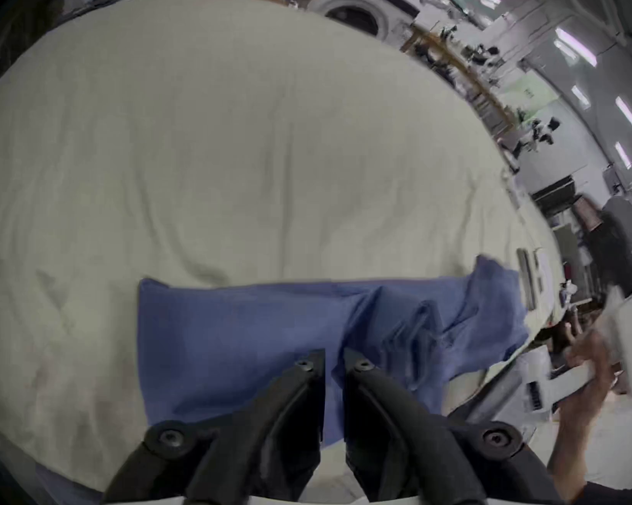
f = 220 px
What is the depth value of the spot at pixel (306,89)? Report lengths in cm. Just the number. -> 22.3
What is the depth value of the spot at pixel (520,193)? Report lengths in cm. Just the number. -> 47.6
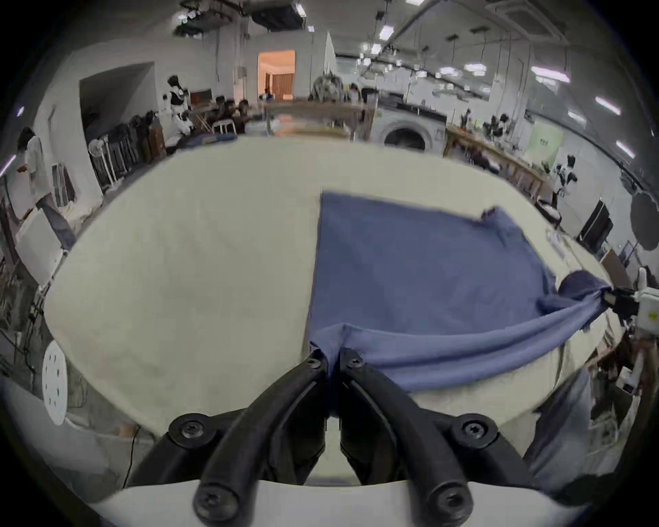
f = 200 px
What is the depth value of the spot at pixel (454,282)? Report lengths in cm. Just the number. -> 28.8
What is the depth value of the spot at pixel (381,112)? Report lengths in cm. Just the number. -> 110.0
